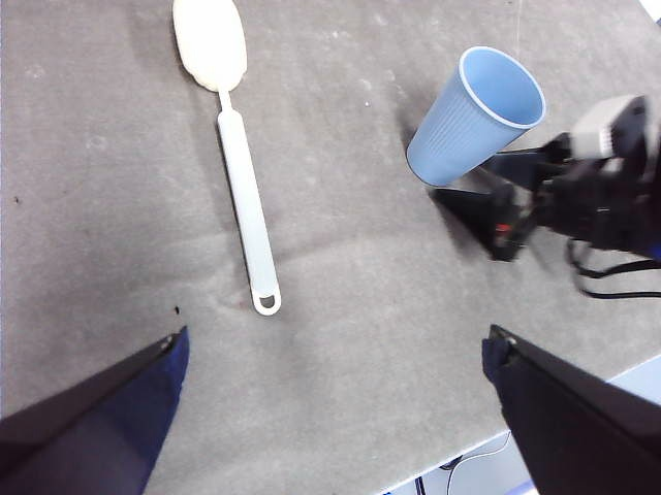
> the depth at the brush located at (243, 197)? Round it. Answer in a sentence.
The brush located at (243, 197) sits about 0.35 m away.
> Distance of the spot at (137, 218) from the lens? Round it. Tell me briefly.
Roughly 0.33 m from the viewpoint.
> What's the distance to the spot at (119, 265) from the camera position? Round it. Tell me briefly.
About 0.31 m.
